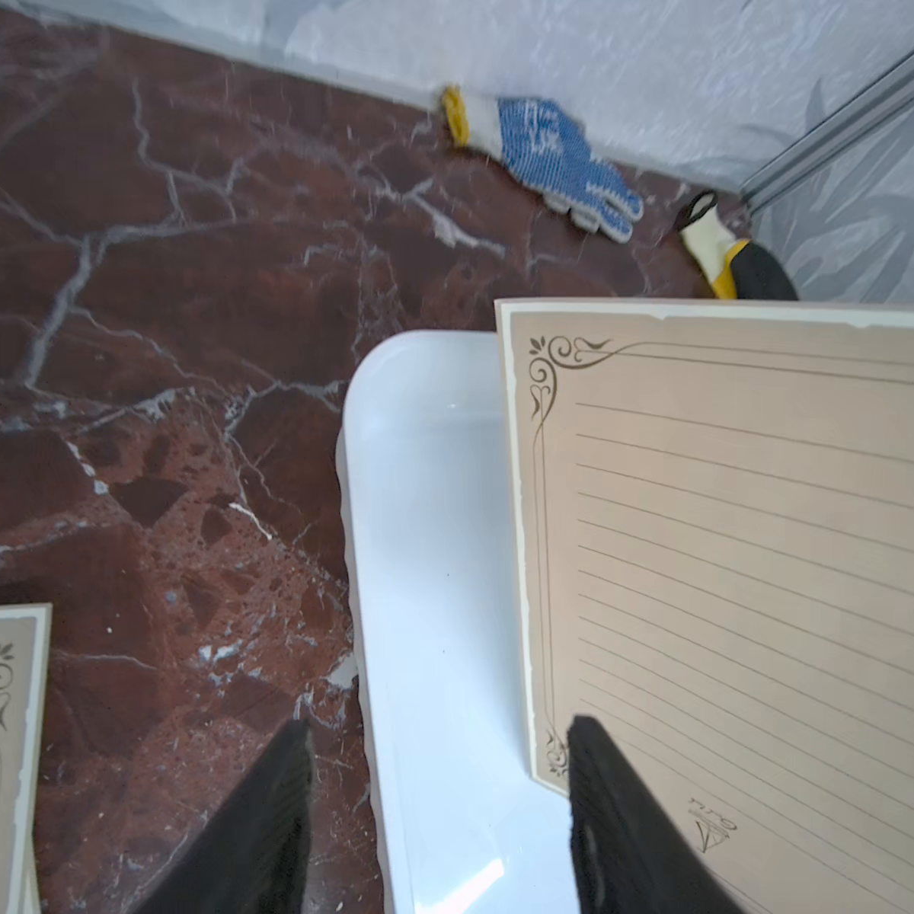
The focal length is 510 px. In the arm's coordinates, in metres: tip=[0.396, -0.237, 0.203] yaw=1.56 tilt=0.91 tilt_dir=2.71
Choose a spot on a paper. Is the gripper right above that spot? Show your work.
Paper: pixel (848, 595)
Going straight down, the gripper lands at: (263, 681)
Gap right in the picture ≈ 0.127 m
Gap up in the picture ≈ 0.028 m
Picture right, in the arm's axes = (cos(yaw), sin(yaw)) = (cos(1.56), sin(1.56)) = (0.011, 1.000)
Picture up, in the arm's axes = (-sin(yaw), cos(yaw)) = (-1.000, 0.011)
Move = gap right × picture right + gap up × picture up = 0.127 × (0.011, 1.000) + 0.028 × (-1.000, 0.011) = (-0.027, 0.127) m
New position = tip + move = (0.396, -0.237) + (-0.027, 0.127) = (0.369, -0.110) m
Length of the move = √((-0.027)² + 0.127²) = 0.130 m
Lined up (within 0.02 m)? 0.130 ≥ 0.02, so no
